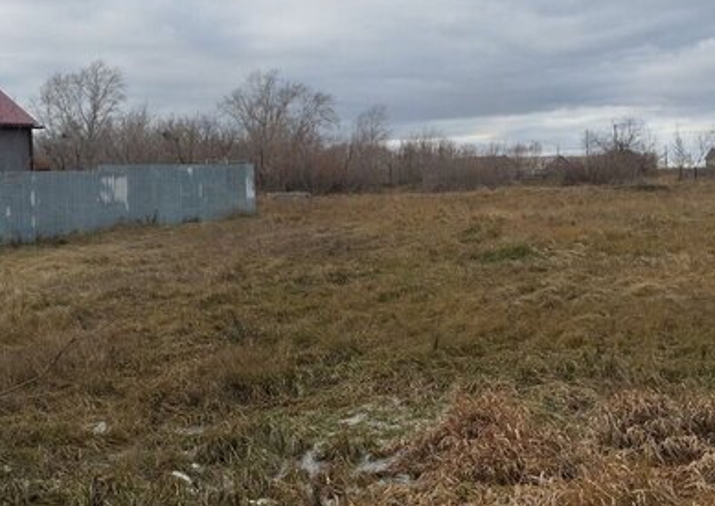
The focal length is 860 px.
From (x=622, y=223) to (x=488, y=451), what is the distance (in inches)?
673

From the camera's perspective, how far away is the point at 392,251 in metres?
17.0

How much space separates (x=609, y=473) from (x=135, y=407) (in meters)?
4.01

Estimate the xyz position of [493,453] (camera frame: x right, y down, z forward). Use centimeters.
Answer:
(84, 123, 525)

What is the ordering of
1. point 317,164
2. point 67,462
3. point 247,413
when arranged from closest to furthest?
1. point 67,462
2. point 247,413
3. point 317,164

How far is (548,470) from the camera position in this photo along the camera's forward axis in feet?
16.6

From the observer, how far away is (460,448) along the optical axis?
5510 millimetres

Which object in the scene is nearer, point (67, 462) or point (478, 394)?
point (67, 462)

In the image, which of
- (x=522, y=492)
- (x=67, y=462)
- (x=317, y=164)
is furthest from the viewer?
(x=317, y=164)

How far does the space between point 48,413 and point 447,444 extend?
10.9 feet

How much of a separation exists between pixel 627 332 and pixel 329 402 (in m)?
3.94

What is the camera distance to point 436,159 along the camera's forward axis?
69.1 meters

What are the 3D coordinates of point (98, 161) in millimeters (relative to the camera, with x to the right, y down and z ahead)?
(-16881, -5977, 55832)

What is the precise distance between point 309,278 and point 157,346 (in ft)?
15.4

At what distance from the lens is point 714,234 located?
1873 cm

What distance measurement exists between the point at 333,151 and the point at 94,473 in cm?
5457

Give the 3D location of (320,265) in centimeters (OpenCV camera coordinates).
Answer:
(-66, 23, 1525)

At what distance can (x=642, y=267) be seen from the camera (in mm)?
14248

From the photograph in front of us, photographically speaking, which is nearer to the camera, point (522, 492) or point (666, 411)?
point (522, 492)

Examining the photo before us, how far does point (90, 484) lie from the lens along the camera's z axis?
501 centimetres

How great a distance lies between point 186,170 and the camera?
2830 centimetres

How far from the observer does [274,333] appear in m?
9.77
